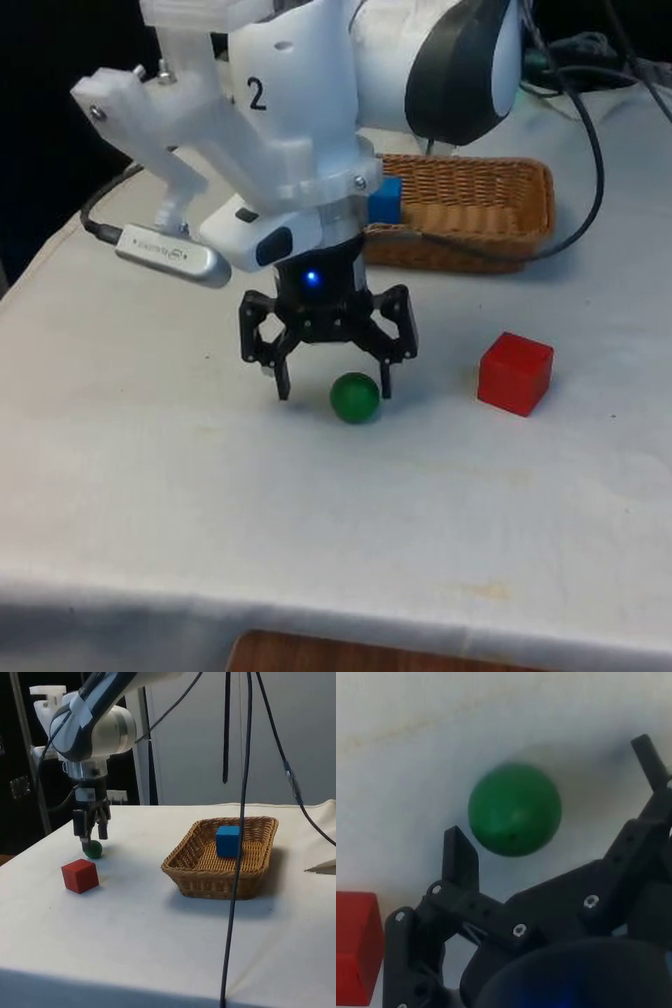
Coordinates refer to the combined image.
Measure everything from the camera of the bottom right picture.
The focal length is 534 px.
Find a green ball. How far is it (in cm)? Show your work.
Position in the image: (514, 809)
Opposite edges: (468, 809), (561, 809)
Size in the image = 561 - 468 = 93 px
True size: about 4.2 cm
Distance = focal length * true size / size in the image = 534 * 4.2 / 93 = 24.1 cm
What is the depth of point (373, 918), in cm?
32.4
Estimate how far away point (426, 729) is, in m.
0.251
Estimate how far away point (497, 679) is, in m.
0.234
